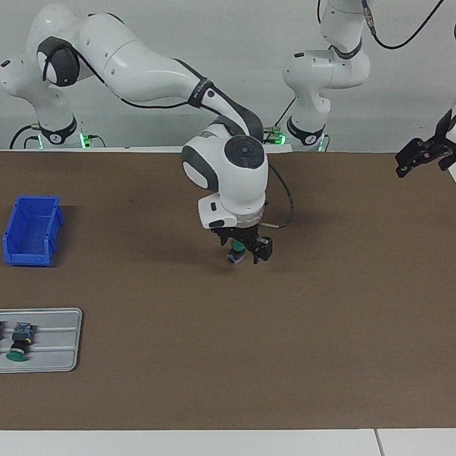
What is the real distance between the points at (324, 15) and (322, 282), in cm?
70.3
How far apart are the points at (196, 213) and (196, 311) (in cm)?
29.7
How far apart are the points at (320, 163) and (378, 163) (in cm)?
18.4
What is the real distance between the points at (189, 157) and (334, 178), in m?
0.64
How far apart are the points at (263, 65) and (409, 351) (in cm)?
128.7
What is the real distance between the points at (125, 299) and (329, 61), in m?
0.86
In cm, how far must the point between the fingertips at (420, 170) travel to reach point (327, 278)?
33.8
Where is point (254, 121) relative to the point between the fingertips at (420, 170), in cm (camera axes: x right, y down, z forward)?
-33.4, -9.1, -1.6
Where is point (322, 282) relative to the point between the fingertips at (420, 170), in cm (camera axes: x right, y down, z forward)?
-12.2, 25.3, 20.4
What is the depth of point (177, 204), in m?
1.12
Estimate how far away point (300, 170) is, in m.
1.20
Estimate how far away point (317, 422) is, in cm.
79.0
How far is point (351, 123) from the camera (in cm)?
198.5
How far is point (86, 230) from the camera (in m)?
1.06
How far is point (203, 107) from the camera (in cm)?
80.8
